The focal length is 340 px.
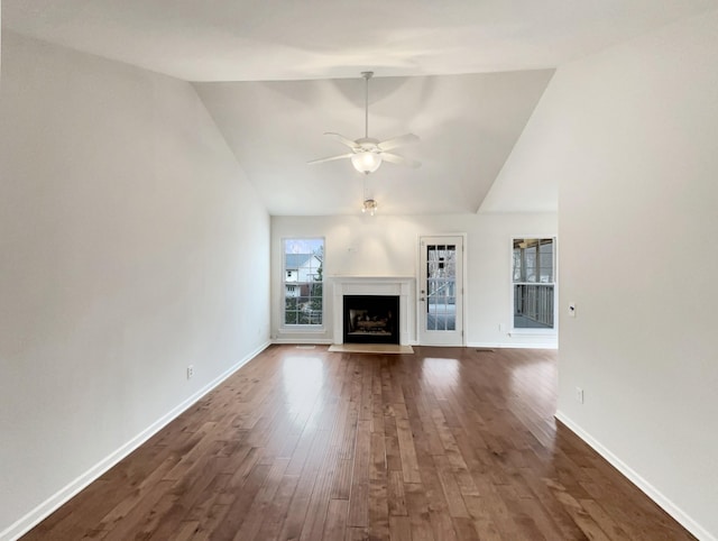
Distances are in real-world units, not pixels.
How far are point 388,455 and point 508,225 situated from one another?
4.96 metres

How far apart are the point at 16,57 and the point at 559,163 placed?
453 centimetres

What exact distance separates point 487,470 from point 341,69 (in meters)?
3.18

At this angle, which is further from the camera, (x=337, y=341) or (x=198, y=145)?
(x=337, y=341)

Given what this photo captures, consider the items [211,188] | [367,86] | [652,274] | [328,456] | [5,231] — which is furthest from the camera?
[211,188]

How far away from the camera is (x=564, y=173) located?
10.5ft

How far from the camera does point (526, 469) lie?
241 centimetres

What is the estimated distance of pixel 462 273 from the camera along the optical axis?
6.24m

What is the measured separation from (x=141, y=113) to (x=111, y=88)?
1.05ft

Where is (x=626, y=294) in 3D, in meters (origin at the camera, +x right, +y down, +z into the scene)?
(1.90, 0.17, 2.39)

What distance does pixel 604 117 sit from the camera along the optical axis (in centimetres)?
259

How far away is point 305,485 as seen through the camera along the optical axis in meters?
2.21

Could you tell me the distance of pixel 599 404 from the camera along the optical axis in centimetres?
267

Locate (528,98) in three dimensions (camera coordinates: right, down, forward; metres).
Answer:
(1.76, -1.78, 3.49)

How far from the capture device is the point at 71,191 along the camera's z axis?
2.13 meters

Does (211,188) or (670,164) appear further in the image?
(211,188)

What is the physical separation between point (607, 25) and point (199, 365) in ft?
14.5

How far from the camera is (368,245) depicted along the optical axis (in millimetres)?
6441

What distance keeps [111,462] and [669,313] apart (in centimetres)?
384

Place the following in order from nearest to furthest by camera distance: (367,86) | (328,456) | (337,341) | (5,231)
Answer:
(5,231)
(328,456)
(367,86)
(337,341)

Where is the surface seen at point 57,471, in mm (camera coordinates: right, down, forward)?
(-1817, 1215, 2031)

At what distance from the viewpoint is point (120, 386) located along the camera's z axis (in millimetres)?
2541
